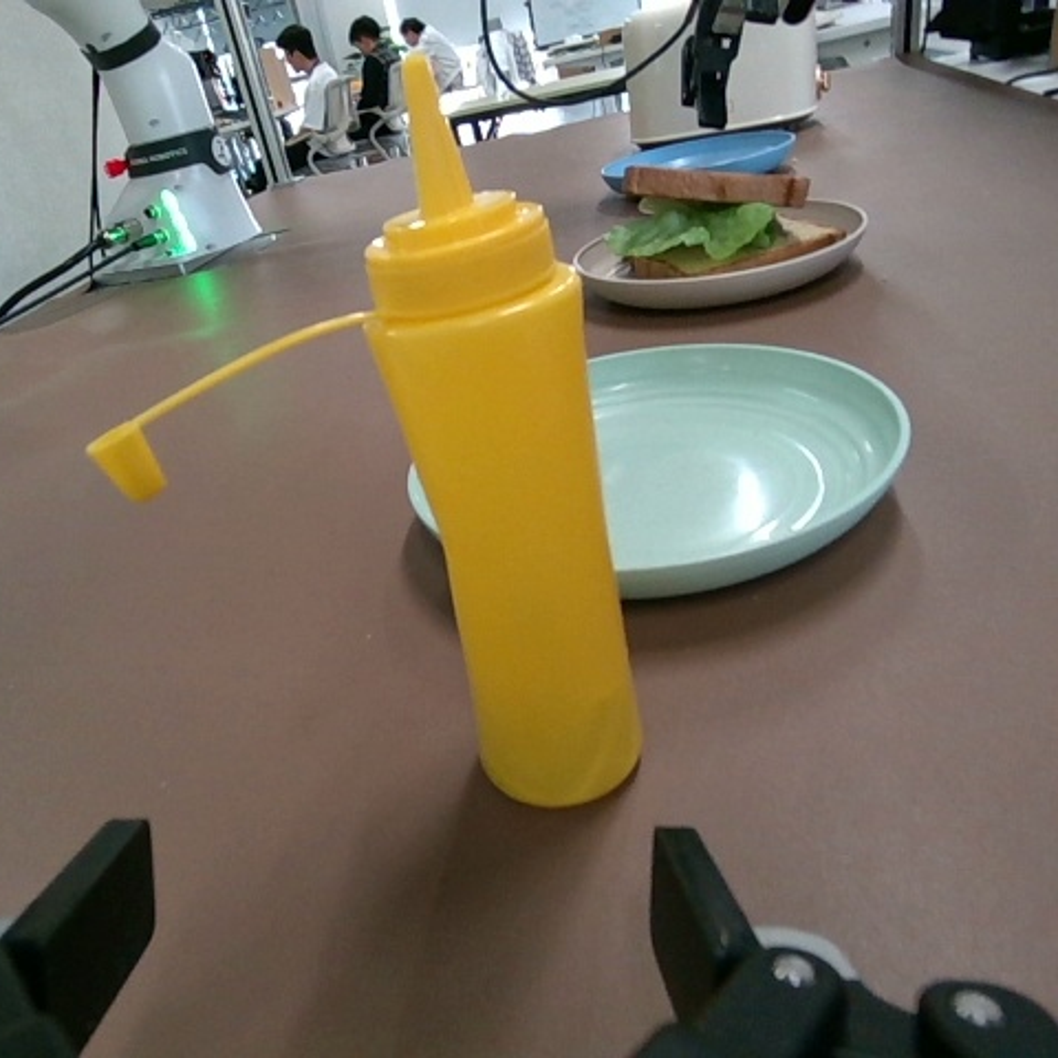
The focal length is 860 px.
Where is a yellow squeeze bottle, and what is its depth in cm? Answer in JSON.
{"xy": [472, 329], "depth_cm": 16.0}
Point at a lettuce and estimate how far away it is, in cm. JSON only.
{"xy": [721, 230], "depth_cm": 55.0}
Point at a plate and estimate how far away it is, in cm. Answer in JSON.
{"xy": [741, 452], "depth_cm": 36.0}
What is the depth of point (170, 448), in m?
0.525
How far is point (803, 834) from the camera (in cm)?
20.5
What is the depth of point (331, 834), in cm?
23.5
